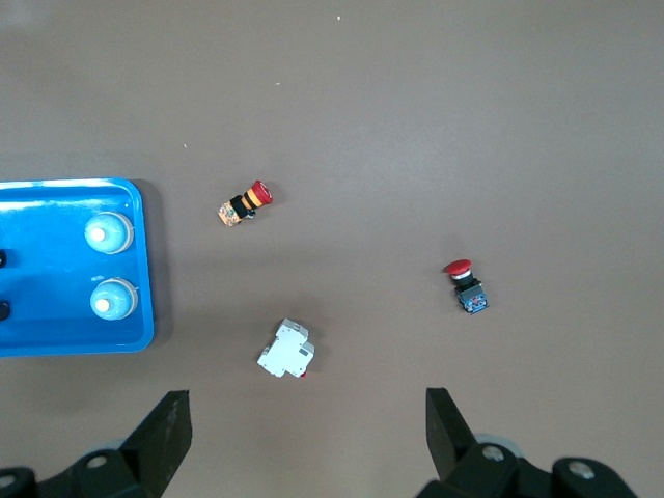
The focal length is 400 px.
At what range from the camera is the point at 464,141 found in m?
0.599

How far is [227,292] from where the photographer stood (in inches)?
24.81

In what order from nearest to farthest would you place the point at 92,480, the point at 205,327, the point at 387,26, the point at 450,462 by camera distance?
the point at 92,480 → the point at 450,462 → the point at 387,26 → the point at 205,327

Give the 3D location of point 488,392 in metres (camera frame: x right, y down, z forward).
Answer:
(0.250, 0.231, 0.650)

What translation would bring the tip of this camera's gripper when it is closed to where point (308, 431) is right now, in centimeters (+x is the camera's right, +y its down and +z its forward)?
(-3.2, 23.8, 49.6)

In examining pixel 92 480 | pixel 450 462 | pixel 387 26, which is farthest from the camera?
pixel 387 26

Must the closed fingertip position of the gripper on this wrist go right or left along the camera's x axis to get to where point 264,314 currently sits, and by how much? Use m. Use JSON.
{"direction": "left", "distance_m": 0.100}

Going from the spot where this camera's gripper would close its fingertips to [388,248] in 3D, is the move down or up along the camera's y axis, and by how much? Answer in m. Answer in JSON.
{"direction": "up", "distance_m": 0.063}

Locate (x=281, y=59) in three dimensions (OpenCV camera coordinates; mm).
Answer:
(-77, -280, 585)

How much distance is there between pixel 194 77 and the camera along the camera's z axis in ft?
1.930

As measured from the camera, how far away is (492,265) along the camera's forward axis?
623 millimetres

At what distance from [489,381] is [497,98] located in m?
0.442

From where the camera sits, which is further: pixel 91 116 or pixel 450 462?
pixel 91 116

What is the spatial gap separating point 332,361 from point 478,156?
0.391 metres

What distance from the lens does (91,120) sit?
597 mm

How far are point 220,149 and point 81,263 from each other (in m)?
0.283

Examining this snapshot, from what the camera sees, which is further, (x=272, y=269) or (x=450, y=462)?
(x=272, y=269)

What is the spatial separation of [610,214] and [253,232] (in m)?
0.550

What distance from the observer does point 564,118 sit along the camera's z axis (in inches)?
23.39

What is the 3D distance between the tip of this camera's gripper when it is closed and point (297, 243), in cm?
46.4

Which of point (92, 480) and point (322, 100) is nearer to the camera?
point (92, 480)

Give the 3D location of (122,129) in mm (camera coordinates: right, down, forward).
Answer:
(-317, -183, 598)

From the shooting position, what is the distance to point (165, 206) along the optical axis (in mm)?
613

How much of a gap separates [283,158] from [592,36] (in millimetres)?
485

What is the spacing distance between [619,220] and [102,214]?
0.782m

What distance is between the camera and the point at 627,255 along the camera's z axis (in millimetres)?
620

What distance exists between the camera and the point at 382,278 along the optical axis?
2.056 feet
